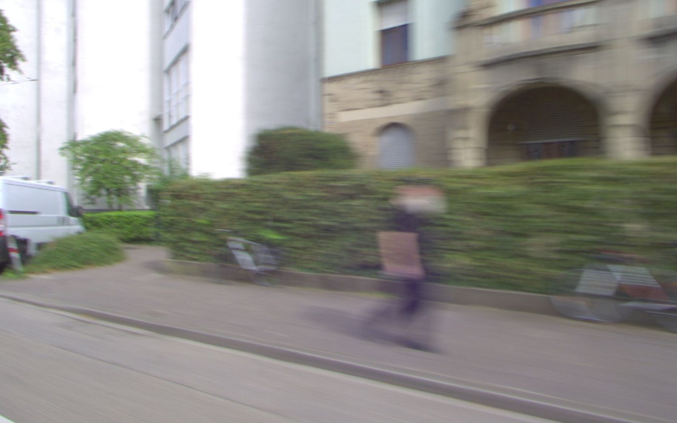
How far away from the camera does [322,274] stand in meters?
8.02

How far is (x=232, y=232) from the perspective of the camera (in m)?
9.31

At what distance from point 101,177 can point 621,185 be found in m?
19.1

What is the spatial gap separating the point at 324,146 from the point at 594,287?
227 inches

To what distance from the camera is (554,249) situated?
611 centimetres

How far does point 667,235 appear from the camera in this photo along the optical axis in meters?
5.52

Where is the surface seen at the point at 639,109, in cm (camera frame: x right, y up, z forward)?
(560, 183, 890)

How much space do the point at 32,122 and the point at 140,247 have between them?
2248cm

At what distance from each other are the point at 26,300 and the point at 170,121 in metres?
17.1

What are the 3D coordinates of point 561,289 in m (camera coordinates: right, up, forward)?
(2.82, -0.94, 6.09)

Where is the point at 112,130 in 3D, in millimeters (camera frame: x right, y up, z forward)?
(-11514, 3986, 24014)

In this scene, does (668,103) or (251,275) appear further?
(668,103)

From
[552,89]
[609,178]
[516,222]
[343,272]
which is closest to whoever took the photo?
[609,178]

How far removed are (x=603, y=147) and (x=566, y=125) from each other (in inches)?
39.3

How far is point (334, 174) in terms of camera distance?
8.20m

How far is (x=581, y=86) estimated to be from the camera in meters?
9.47

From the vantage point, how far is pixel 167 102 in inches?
937

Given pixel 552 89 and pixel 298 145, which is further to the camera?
pixel 552 89

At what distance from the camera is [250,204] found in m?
8.99

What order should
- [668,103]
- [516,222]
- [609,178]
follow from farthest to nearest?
1. [668,103]
2. [516,222]
3. [609,178]

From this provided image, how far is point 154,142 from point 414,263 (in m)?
23.2

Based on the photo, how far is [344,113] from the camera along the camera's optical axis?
14867 millimetres

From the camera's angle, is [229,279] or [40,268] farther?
[40,268]
